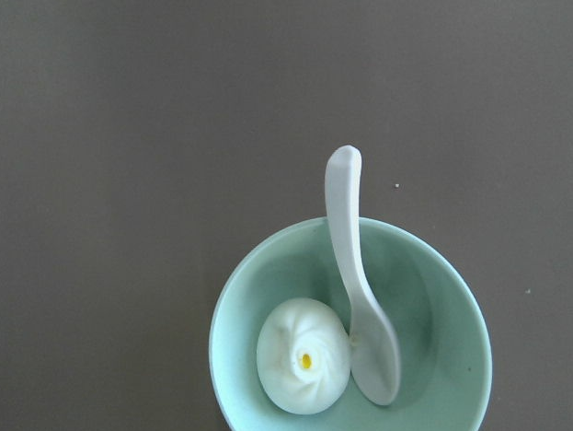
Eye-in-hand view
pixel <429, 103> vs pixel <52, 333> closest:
Pixel <429, 103>.
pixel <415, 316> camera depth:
0.229 m.
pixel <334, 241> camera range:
0.200 m.
